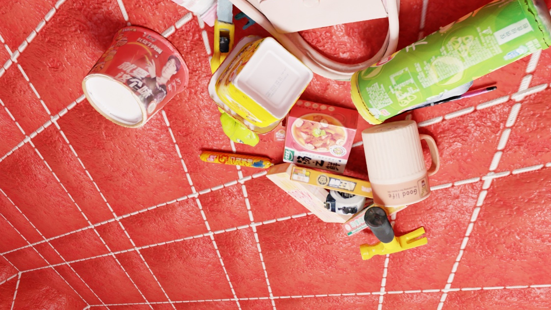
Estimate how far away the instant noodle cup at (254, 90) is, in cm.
59.5
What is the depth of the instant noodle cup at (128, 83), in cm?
71.4
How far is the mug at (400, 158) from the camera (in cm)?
64.9
